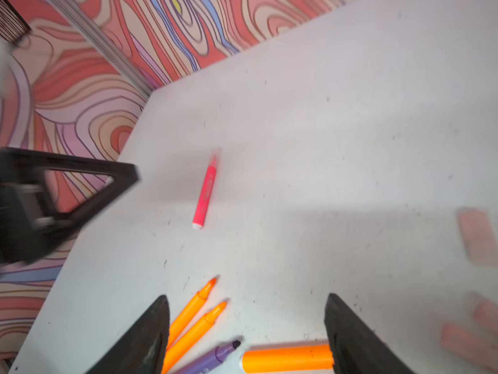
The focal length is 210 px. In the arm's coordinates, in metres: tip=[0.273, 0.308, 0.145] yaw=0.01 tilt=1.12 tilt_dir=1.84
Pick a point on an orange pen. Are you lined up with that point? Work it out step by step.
Orange pen: at (180, 348)
Going straight down, the gripper lands at: (316, 323)
Offset right in the image ~ -0.154 m
Offset up in the image ~ -0.021 m
Image right, in the arm's axes = (cos(yaw), sin(yaw)) = (cos(0.01), sin(0.01)) = (1.000, 0.010)
Image up, in the arm's axes = (-sin(yaw), cos(yaw)) = (-0.010, 1.000)
Move = offset right * image right + offset up * image up = -0.154 * (1.000, 0.010) + (-0.021) * (-0.010, 1.000) = (-0.154, -0.023) m
New position = tip + move = (0.273, 0.308) + (-0.154, -0.023) = (0.119, 0.285) m
Distance to move = sqrt((-0.154)**2 + (-0.023)**2) = 0.156 m
Lined up (within 0.02 m)? 0.156 >= 0.02, so no
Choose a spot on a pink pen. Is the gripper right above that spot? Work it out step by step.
Pink pen: at (211, 172)
Going straight down, the gripper lands at: (316, 323)
Offset right in the image ~ -0.139 m
Offset up in the image ~ 0.207 m
Image right, in the arm's axes = (cos(yaw), sin(yaw)) = (cos(0.01), sin(0.01)) = (1.000, 0.010)
Image up, in the arm's axes = (-sin(yaw), cos(yaw)) = (-0.010, 1.000)
Move = offset right * image right + offset up * image up = -0.139 * (1.000, 0.010) + 0.207 * (-0.010, 1.000) = (-0.141, 0.206) m
New position = tip + move = (0.273, 0.308) + (-0.141, 0.206) = (0.132, 0.514) m
Distance to move = sqrt((-0.141)**2 + 0.206**2) = 0.250 m
Lined up (within 0.02 m)? 0.250 >= 0.02, so no
